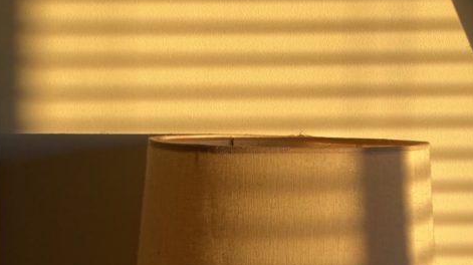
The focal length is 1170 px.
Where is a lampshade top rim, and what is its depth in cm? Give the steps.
Position in the image: (278, 144)
Edges: (149, 142), (428, 146)
Size in pixels = sqrt((428 - 149)^2 + (146 - 142)^2) = 279 px
Real size: about 33.4 cm
Distance = focal length * real size / size in pixels = 1170 * 33.4 / 279 = 140.1 cm
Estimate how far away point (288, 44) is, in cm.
150.2
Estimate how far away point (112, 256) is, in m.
1.497
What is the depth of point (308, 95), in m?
1.505
